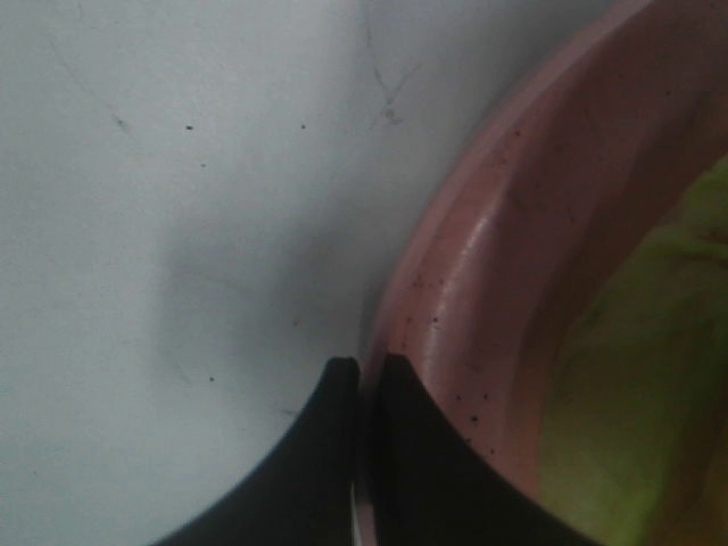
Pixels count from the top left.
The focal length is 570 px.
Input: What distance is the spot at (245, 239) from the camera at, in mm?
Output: 137 mm.
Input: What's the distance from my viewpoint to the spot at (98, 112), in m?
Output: The depth is 0.128 m.
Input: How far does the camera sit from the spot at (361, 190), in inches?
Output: Estimated at 5.3 in.
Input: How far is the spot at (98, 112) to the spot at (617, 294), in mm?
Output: The distance is about 125 mm.
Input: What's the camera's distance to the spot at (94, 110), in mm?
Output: It's about 128 mm away.
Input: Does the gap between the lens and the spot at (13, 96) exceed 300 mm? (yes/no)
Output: No
